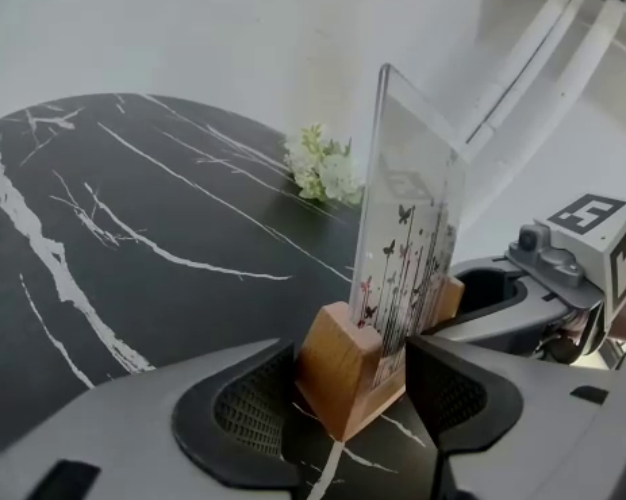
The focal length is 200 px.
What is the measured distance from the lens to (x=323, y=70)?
457 millimetres

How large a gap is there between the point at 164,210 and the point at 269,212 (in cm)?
10.5

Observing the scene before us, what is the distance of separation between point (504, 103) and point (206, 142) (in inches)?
31.35

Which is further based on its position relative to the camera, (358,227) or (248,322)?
(358,227)

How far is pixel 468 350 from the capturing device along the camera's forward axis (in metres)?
0.06

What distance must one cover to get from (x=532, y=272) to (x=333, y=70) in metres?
0.66

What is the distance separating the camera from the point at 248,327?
0.419 feet

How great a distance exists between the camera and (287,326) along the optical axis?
0.463 ft

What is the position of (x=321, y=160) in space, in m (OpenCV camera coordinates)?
(0.009, -0.123, 0.264)

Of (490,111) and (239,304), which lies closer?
(239,304)

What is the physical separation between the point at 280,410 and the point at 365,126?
81.6 centimetres

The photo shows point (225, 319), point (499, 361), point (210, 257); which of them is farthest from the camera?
point (210, 257)

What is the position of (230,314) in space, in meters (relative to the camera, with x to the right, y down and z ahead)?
(-0.054, 0.042, 0.129)

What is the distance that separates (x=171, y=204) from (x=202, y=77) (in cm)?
41.3

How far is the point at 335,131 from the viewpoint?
63.2cm

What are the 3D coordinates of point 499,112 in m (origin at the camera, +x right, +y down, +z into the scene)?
(0.554, -0.421, 0.388)

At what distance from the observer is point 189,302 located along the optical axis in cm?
12.1

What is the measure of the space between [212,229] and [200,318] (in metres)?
0.08

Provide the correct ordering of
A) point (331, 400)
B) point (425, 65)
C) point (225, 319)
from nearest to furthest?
1. point (331, 400)
2. point (225, 319)
3. point (425, 65)

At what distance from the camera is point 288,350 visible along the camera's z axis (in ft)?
0.33

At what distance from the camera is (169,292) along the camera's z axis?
0.387 feet

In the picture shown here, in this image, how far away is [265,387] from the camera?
6.8 centimetres

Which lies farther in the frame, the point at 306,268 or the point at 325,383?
the point at 306,268
